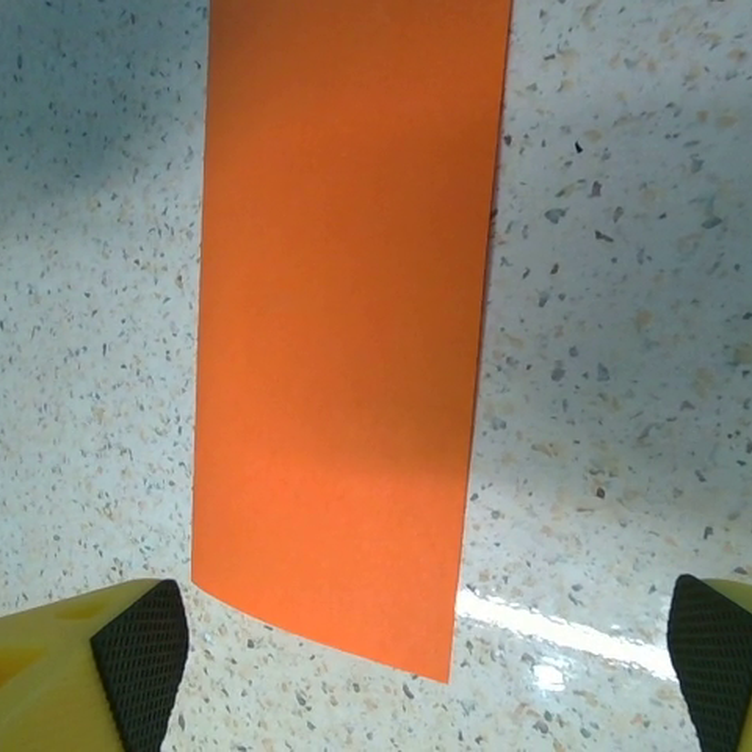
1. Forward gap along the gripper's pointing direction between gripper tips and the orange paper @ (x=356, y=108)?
Roughly 10.6 centimeters.
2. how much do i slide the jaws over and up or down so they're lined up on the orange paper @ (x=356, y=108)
1.8 centimeters to the left and 6.6 centimeters up in the gripper's frame.
